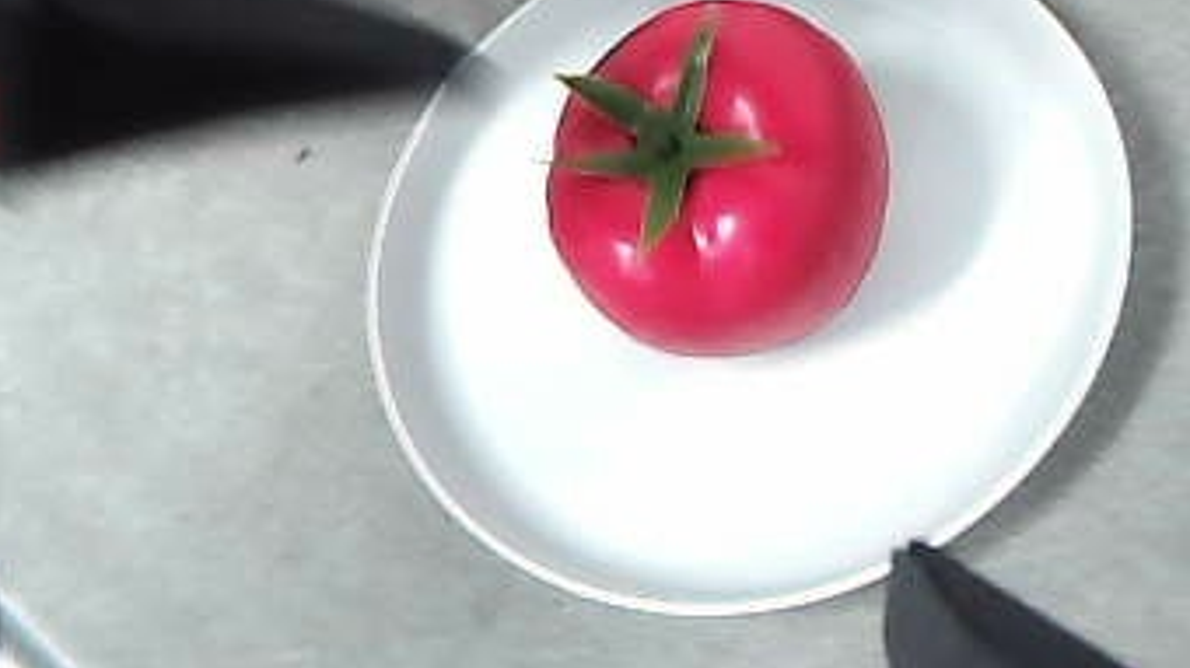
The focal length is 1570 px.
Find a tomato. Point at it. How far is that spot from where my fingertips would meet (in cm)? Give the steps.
Where the fingertips would meet: at (453, 597), depth ~ 12.3 cm
Tomato: at (719, 145), depth ~ 34.3 cm
Forward = object depth - fingertip depth = 34.3 - 12.3 = 22.0 cm
Right of the fingertips ~ 6.0 cm
Down from the fingertips ~ -4.6 cm
Distance = sqrt(forward**2 + right**2 + down**2) = sqrt(22.0**2 + 6.0**2 + (-4.6)**2) = 23.3 cm
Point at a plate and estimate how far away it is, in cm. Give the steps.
Pixel: (628, 470)
Edge pixels: (399, 438), (1100, 88)
Size in the image = sqrt((1100 - 399)**2 + (438 - 88)**2) = 784 px
Actual size ~ 18.6 cm
Distance from the camera = focal length * actual size / size in the image = 1570 * 18.6 / 784 = 37.2 cm
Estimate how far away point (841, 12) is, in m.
0.41
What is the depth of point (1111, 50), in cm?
38.1
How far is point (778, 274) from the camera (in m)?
0.34
